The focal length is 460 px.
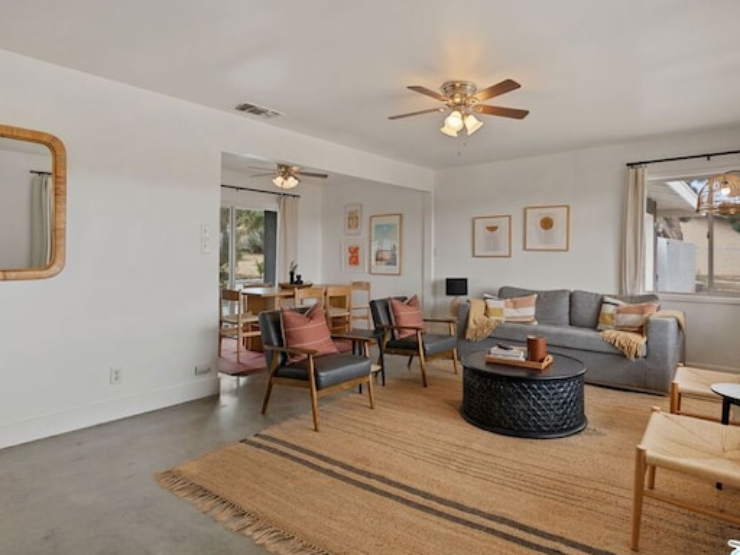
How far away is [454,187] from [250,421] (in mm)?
4580

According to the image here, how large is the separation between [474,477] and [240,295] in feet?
13.1

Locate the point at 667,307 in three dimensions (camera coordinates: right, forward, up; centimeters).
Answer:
(341, 505, -34)

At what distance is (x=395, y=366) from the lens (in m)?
5.38

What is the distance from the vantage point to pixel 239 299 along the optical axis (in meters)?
5.74

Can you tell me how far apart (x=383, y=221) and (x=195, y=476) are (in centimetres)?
559

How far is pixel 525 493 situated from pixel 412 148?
14.0 ft

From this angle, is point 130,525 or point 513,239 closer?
point 130,525

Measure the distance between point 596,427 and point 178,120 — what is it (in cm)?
423

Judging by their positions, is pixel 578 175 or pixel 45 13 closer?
pixel 45 13

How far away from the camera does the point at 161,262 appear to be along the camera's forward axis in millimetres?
3988

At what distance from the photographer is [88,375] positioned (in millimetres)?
3603

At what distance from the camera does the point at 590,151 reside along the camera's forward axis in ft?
18.0

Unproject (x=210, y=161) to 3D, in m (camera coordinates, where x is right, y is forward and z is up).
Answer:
(-1.45, 4.30, 1.07)

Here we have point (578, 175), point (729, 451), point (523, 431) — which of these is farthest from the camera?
point (578, 175)

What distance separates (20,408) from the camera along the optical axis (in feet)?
10.8

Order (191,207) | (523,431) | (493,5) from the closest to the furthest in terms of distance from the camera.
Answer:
(493,5) → (523,431) → (191,207)

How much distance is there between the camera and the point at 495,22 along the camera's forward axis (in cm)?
257

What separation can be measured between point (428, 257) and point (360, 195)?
1.86 metres

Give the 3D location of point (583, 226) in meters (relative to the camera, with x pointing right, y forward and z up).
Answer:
(2.68, 5.58, 0.64)

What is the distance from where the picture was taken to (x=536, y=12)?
2.45 meters

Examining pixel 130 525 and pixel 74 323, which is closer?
pixel 130 525

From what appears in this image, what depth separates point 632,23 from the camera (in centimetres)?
253
